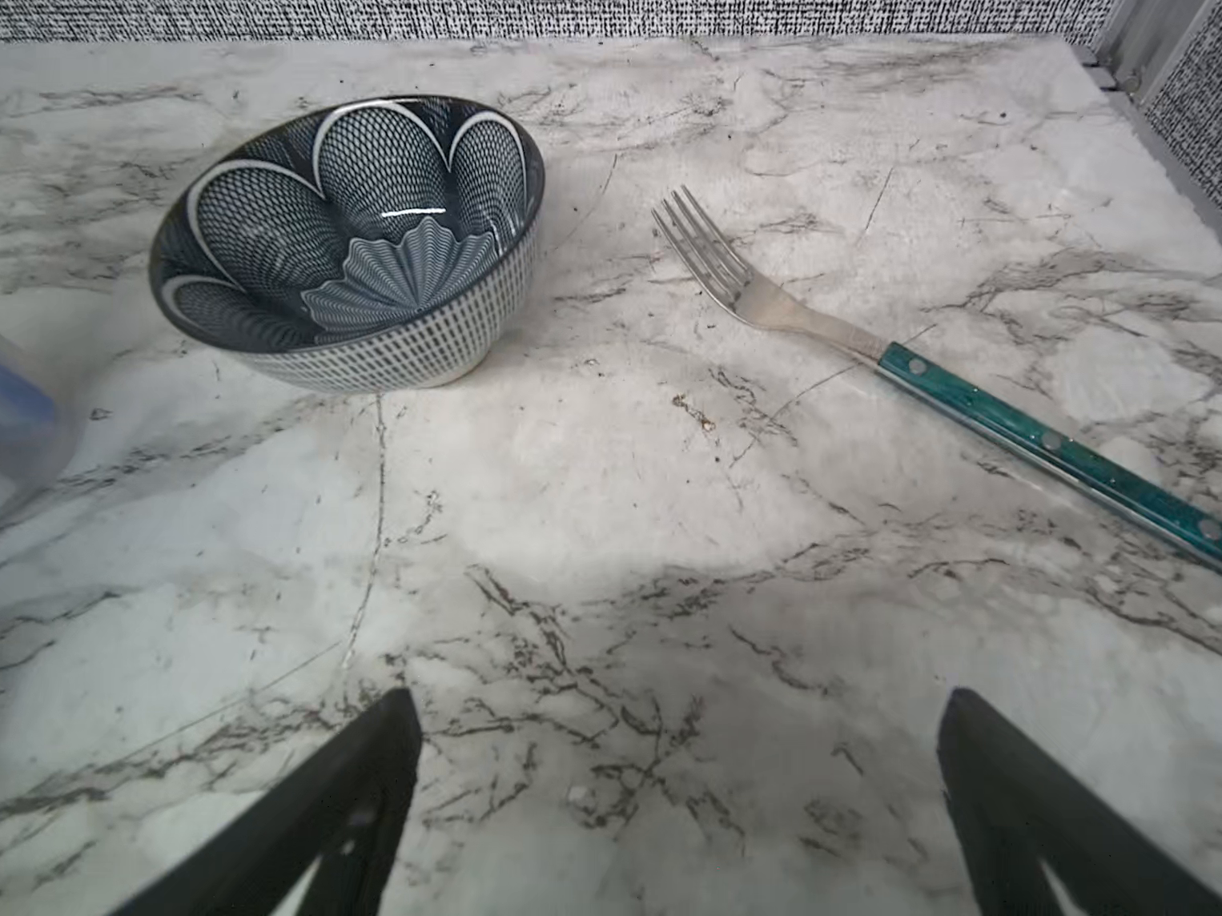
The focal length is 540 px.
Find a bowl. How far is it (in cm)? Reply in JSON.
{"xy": [342, 253], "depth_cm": 20.5}
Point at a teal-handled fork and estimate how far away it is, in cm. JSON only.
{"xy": [741, 290], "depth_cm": 22.5}
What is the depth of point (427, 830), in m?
0.13
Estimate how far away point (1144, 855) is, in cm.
6.1
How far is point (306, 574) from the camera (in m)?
0.16
